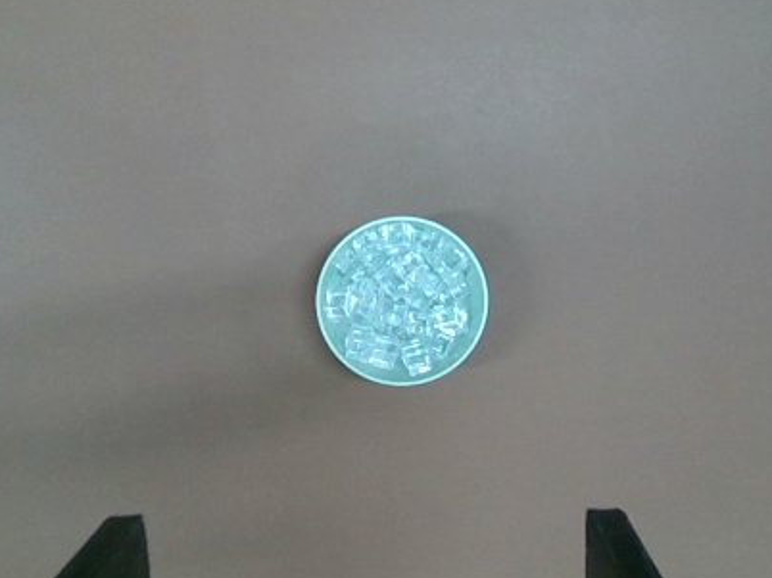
### how far from the green bowl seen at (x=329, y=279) are the gripper tips right now
I need it in m. Round it. Answer in JSON.
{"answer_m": 0.43}

